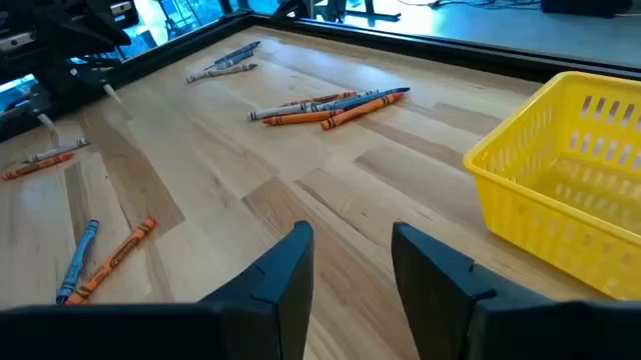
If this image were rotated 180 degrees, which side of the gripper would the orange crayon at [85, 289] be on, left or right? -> Right.
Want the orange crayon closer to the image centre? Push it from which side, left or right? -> Left.
